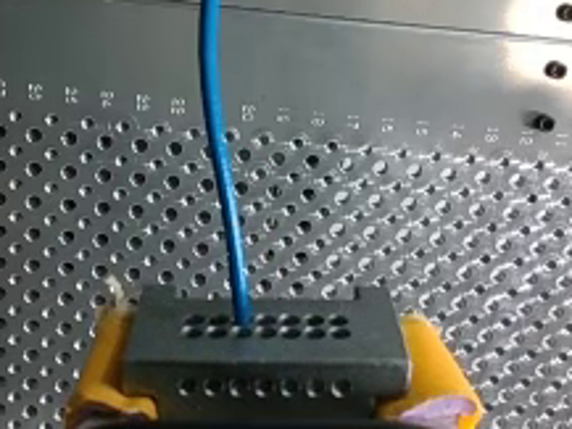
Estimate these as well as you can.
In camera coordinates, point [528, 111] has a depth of 45.4 cm.
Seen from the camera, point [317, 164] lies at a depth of 46.1 cm.
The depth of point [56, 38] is 43.0 cm.
